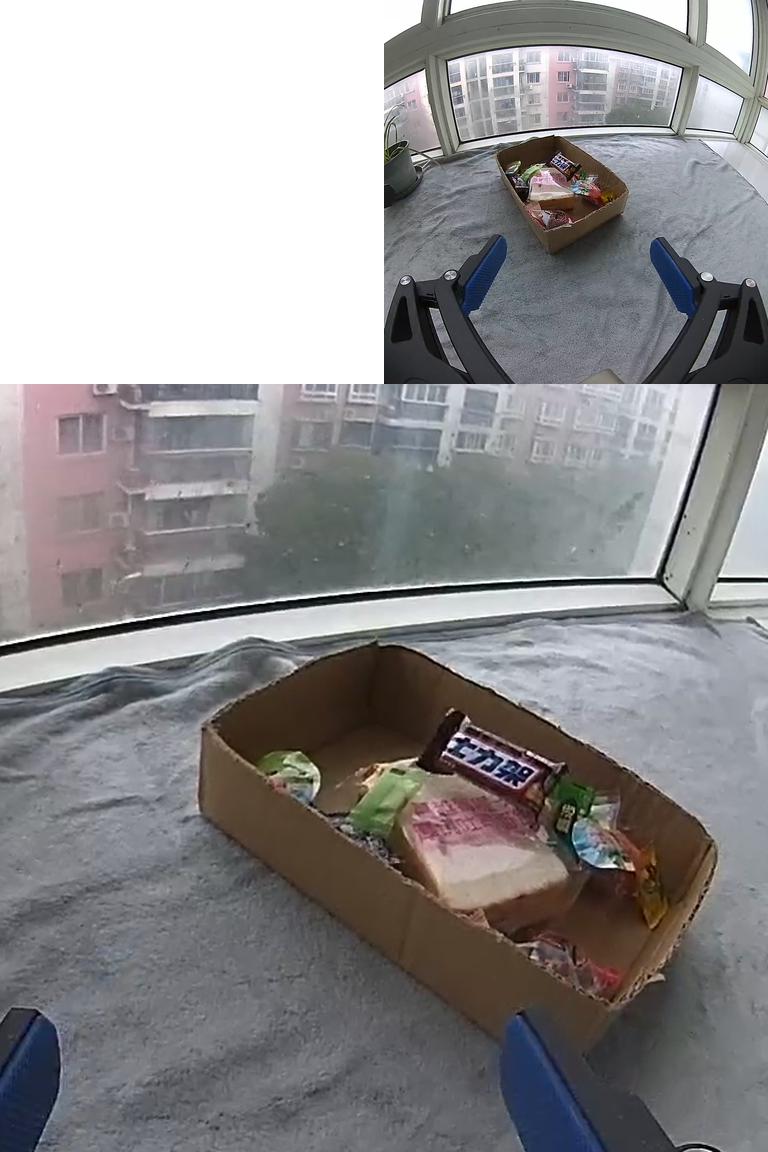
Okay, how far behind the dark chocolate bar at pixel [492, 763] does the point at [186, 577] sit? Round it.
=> 14 centimetres
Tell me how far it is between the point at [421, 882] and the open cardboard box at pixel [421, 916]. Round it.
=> 4 centimetres
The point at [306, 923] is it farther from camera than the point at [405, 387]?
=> Nope
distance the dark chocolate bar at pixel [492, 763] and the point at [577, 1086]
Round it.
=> 31 centimetres
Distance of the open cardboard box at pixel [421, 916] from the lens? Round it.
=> 32 centimetres
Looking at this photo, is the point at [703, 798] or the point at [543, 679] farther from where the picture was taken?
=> The point at [543, 679]
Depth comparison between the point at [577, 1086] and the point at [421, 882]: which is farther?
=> The point at [421, 882]
